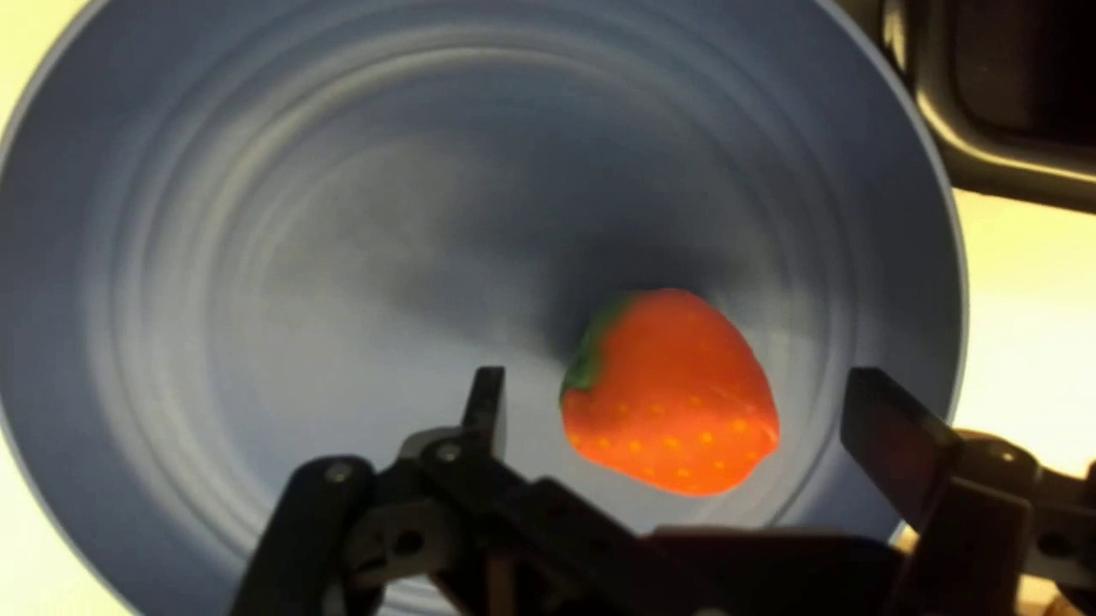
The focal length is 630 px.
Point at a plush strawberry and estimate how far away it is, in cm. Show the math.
Pixel: (672, 393)
Edge pixels: (579, 351), (779, 434)
Size in the image = √((779 - 579)² + (434 - 351)²) = 217 px
True size ≈ 5.3 cm
Depth = focal length · true size / size in the image = 630 · 5.3 / 217 = 15.4 cm
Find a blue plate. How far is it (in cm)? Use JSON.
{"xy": [342, 248], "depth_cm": 18.1}
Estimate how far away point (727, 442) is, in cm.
14.5
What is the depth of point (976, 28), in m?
0.16
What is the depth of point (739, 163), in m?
0.17
